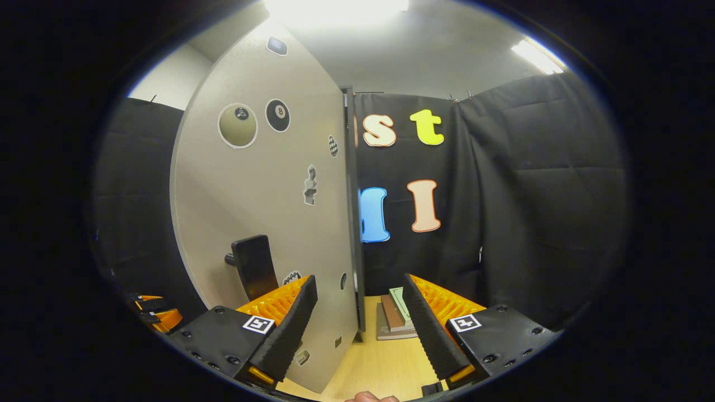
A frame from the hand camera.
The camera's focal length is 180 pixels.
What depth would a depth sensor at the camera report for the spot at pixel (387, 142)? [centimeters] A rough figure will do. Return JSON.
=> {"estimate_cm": 90}
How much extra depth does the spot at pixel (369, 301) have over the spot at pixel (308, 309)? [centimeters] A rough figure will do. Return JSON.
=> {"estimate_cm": 64}
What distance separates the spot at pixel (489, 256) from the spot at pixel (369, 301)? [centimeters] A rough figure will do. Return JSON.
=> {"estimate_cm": 64}
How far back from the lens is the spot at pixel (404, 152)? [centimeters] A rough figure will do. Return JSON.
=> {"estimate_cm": 91}
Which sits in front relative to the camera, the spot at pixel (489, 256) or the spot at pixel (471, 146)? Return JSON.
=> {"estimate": "spot at pixel (489, 256)"}
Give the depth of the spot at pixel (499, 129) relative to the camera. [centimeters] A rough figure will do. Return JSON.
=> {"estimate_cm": 63}
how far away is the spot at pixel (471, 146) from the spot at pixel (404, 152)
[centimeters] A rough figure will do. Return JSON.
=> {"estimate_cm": 42}
